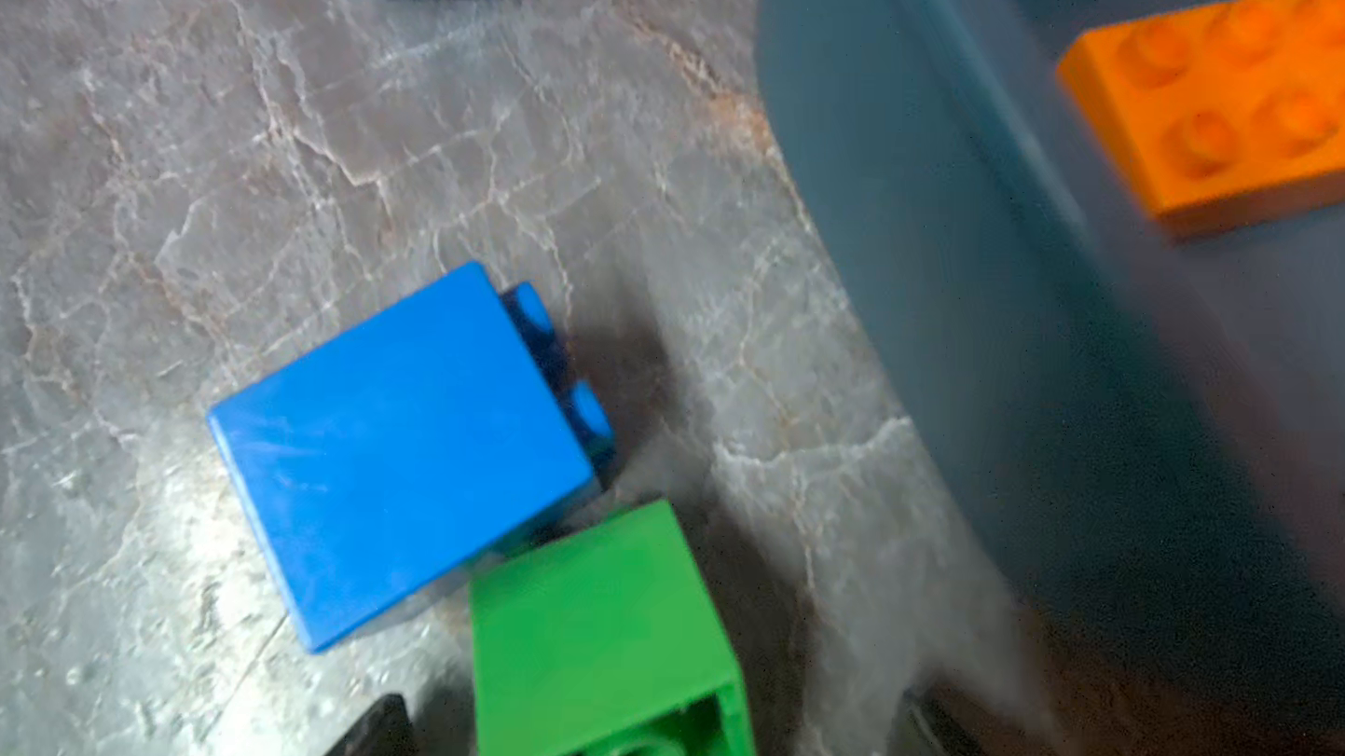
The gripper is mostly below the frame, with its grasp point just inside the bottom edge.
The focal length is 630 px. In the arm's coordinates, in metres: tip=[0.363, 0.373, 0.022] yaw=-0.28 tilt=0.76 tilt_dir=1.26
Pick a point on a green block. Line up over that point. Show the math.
Green block: pixel (609, 666)
Where the gripper would land: (634, 736)
Offset right in the image: about -0.003 m
Offset up in the image: about 0.012 m
Image right, in the arm's axes = (cos(yaw), sin(yaw)) = (cos(-0.28), sin(-0.28)) = (0.961, -0.276)
Image up, in the arm's axes = (-sin(yaw), cos(yaw)) = (0.276, 0.961)
Move = offset right * image right + offset up * image up = -0.003 * (0.961, -0.276) + 0.012 * (0.276, 0.961) = (0.000, 0.012) m
New position = tip + move = (0.363, 0.373) + (0.000, 0.012) = (0.363, 0.385) m
Length of the move = sqrt(0.000^2 + 0.012^2) = 0.012 m
Lined up before moving (within 0.02 m)? 0.012 < 0.02, so yes
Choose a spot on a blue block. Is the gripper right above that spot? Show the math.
Blue block: pixel (397, 446)
Where the gripper would land: (634, 736)
Offset right in the image: about -0.029 m
Offset up in the image: about 0.036 m
Image right, in the arm's axes = (cos(yaw), sin(yaw)) = (cos(-0.28), sin(-0.28)) = (0.961, -0.276)
Image up, in the arm's axes = (-sin(yaw), cos(yaw)) = (0.276, 0.961)
Move = offset right * image right + offset up * image up = -0.029 * (0.961, -0.276) + 0.036 * (0.276, 0.961) = (-0.018, 0.043) m
New position = tip + move = (0.363, 0.373) + (-0.018, 0.043) = (0.345, 0.416) m
Length of the move = sqrt((-0.018)^2 + 0.043^2) = 0.047 m
Lined up (within 0.02 m)? 0.047 >= 0.02, so no
